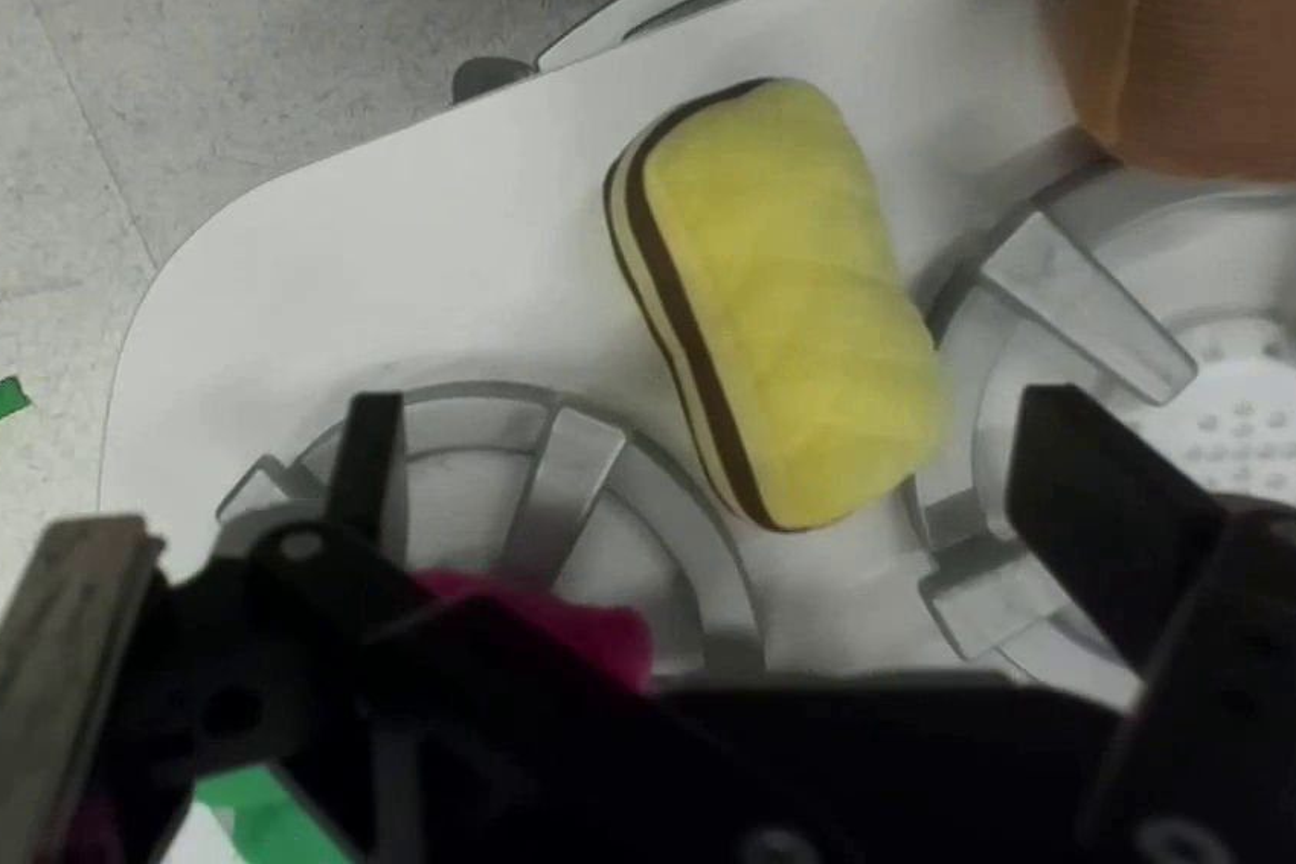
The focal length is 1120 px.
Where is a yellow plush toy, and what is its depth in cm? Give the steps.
Pixel: (747, 229)
Edges: (697, 102), (863, 503)
Span in pixels = sqrt((863 - 697)**2 + (503 - 102)**2) = 434 px
Real span ~ 8.4 cm
Distance = focal length * real span / span in pixels = 1120 * 8.4 / 434 = 21.7 cm
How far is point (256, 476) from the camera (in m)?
0.258
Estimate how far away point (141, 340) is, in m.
0.286
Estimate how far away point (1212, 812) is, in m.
0.071
